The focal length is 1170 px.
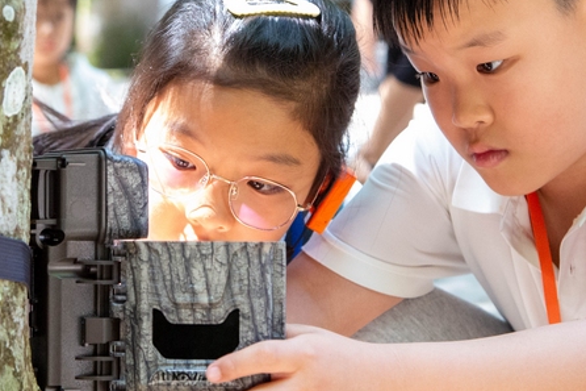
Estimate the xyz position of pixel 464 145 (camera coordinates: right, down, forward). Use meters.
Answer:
(0.30, -0.09, 2.08)

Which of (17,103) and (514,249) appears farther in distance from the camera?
(514,249)

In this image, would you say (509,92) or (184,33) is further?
(184,33)

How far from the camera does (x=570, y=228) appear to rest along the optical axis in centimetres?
225

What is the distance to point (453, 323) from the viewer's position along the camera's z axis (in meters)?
2.42

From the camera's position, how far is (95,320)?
1542 mm

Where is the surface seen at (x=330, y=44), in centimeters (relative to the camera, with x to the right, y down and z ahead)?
(8, -31, 240)

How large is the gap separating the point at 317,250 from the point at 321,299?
0.10 metres

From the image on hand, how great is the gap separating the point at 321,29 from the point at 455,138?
1.48ft

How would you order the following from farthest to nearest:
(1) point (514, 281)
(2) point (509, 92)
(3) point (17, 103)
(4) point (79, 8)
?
1. (4) point (79, 8)
2. (1) point (514, 281)
3. (2) point (509, 92)
4. (3) point (17, 103)

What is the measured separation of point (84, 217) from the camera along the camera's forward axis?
155cm

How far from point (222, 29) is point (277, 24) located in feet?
0.36

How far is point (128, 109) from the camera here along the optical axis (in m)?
2.41

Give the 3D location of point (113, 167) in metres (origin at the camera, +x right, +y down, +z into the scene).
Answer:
(-0.24, -0.04, 1.56)

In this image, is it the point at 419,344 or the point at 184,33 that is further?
the point at 184,33

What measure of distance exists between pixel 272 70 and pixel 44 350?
2.99 ft

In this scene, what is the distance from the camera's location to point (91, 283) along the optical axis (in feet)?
5.07

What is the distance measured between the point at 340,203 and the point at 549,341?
709 millimetres

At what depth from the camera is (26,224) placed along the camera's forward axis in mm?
1492

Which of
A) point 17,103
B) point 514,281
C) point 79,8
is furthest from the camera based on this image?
point 79,8

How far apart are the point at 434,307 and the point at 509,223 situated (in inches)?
9.7

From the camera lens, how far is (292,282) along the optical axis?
93.2 inches

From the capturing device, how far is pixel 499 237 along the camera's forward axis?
7.77 ft
